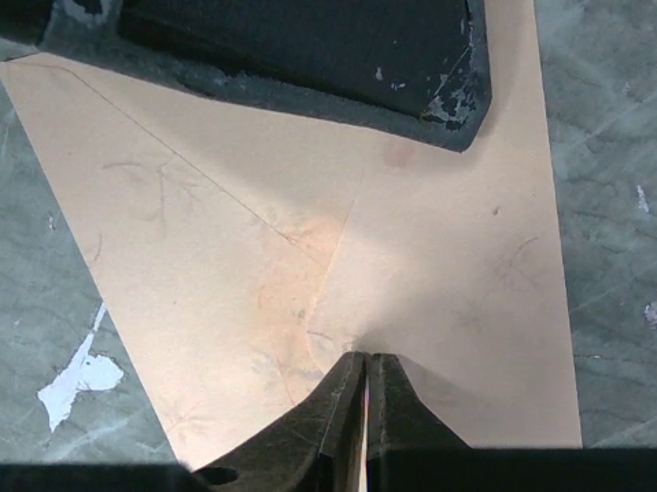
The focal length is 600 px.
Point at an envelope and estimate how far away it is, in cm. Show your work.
Pixel: (294, 240)
Opposite edges: (84, 256), (554, 203)
Span in pixels = sqrt((554 - 84)^2 + (256 - 203)^2) = 473 px
Actual span ≈ 11.3 cm
Depth = focal length * actual span / span in pixels = 600 * 11.3 / 473 = 14.3 cm
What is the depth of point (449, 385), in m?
0.155
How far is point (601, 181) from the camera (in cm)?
13.0
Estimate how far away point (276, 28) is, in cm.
7.6
